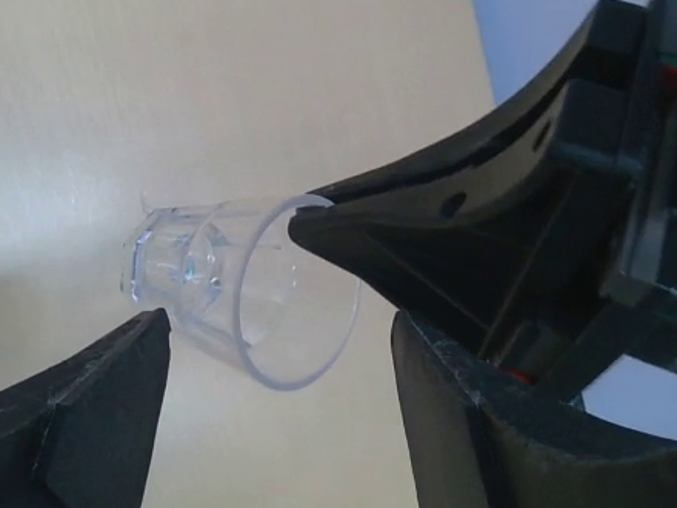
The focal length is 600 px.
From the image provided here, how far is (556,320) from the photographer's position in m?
0.15

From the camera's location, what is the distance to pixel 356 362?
46.2 centimetres

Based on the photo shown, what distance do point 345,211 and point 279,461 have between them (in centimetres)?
25.7

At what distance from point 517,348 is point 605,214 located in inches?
2.04

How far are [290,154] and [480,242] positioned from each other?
283mm

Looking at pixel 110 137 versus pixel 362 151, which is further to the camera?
pixel 362 151

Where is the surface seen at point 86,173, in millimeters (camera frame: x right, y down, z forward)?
(-135, -43, 316)

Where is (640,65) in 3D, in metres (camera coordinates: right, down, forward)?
(0.062, -0.039, 0.126)

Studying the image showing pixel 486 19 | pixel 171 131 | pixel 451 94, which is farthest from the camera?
pixel 486 19

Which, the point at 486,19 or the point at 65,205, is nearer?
the point at 65,205

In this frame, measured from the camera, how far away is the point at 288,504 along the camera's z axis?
39.6 cm

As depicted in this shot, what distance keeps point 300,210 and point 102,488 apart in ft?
0.40

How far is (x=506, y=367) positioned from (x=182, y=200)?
0.24m

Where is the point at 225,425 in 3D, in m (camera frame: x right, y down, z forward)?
(-0.070, 0.105, 0.365)

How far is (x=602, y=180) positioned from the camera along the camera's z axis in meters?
0.12

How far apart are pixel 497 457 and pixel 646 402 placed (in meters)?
0.71

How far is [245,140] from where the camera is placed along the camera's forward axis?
40.2cm

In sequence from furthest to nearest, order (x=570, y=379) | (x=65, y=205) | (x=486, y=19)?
(x=486, y=19) > (x=65, y=205) > (x=570, y=379)

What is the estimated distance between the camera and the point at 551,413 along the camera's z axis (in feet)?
0.28

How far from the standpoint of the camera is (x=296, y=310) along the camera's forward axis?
23.5 centimetres

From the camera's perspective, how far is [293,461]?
0.40m

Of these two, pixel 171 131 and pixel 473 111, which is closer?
pixel 171 131

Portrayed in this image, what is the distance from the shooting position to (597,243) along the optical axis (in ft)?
0.44
